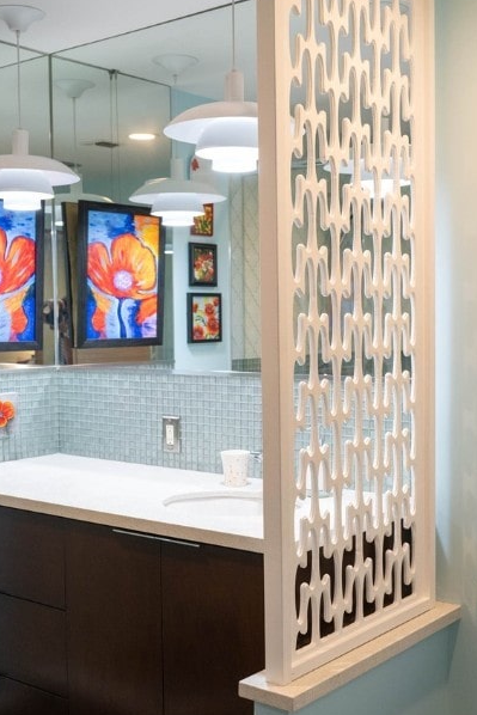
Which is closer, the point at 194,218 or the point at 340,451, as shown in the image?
the point at 340,451

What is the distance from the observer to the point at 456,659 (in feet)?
8.66

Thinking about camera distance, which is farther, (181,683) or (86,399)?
(86,399)

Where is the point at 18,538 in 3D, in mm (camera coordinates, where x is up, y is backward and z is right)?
(-574, -2914, -698)

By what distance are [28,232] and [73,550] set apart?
3.88ft

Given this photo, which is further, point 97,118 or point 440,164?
point 97,118

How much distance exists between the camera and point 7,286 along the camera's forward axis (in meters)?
3.25

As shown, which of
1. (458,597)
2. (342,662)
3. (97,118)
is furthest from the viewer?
(97,118)

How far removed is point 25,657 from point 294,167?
1747mm

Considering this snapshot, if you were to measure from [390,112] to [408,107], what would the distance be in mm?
67

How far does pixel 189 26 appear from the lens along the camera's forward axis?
2.95 meters

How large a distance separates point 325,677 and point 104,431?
173cm

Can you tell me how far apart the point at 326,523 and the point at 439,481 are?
578 millimetres

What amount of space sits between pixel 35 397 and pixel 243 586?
167cm

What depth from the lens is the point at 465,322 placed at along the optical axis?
2578 millimetres

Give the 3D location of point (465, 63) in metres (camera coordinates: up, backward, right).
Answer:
(0.80, -2.55, 0.62)

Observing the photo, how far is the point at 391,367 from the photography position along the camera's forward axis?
2589mm

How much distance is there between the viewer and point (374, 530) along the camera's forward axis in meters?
2.38

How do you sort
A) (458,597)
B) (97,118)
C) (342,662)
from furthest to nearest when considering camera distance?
(97,118) → (458,597) → (342,662)

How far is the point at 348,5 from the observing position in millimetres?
2238

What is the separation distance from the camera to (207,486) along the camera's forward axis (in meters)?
3.07

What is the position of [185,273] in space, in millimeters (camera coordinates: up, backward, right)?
(285, -3129, -178)

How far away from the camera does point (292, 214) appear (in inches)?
80.8
